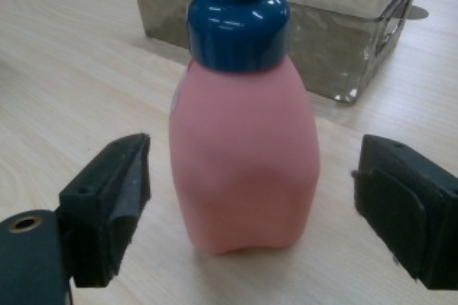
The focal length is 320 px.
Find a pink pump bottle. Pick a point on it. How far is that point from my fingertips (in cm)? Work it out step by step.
Where the fingertips would meet: pixel (248, 149), depth ≈ 11.2 cm
Pink pump bottle: pixel (243, 135), depth ≈ 11.9 cm
Ahead = object depth − fingertip depth = 11.9 − 11.2 = 0.7 cm
Right of the fingertips ≈ -0.1 cm
Down from the fingertips ≈ -0.5 cm
Distance = √(ahead² + right² + down²) = √(0.7² + (-0.1)² + (-0.5)²) = 0.9 cm
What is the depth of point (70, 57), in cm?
35.4
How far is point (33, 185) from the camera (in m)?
0.22
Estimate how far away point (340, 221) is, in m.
0.19
